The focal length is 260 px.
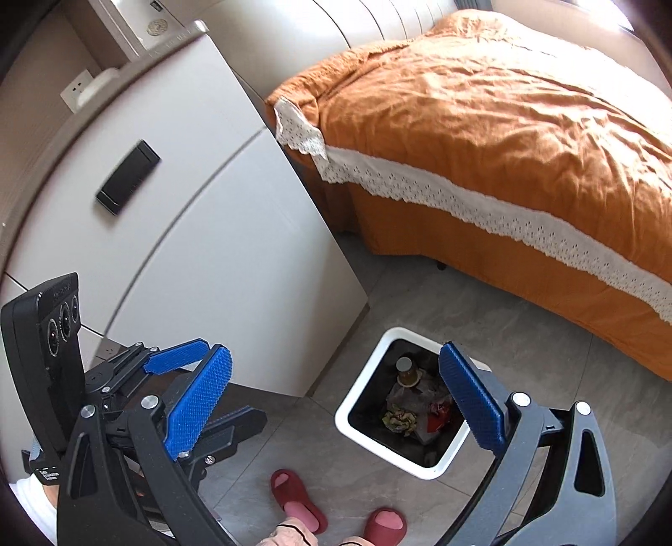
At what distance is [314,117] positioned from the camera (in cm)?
44.5

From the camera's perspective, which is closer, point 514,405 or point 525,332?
point 514,405

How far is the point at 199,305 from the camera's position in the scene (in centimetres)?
29.6

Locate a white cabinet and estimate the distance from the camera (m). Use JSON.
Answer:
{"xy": [189, 234], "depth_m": 0.253}

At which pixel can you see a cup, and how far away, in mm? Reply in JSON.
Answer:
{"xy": [407, 371], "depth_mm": 538}

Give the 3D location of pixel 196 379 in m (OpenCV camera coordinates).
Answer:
(-0.051, 0.038, 0.079)

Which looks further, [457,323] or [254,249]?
[457,323]

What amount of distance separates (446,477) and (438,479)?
0.070 feet

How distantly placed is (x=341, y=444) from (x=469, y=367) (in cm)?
66.4

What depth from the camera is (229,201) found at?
27.9 cm

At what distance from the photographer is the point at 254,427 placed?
11.0cm

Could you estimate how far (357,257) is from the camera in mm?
870

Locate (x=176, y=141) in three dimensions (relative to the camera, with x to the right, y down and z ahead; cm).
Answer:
(-16.0, -13.5, 19.7)

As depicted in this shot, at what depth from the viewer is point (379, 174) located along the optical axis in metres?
0.433

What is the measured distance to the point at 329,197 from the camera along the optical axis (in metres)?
0.689

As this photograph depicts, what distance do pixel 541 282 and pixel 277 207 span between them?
50.7 centimetres

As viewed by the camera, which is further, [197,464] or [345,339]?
[345,339]

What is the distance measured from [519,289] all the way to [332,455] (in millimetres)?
636

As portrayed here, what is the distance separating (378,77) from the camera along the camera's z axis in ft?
1.511
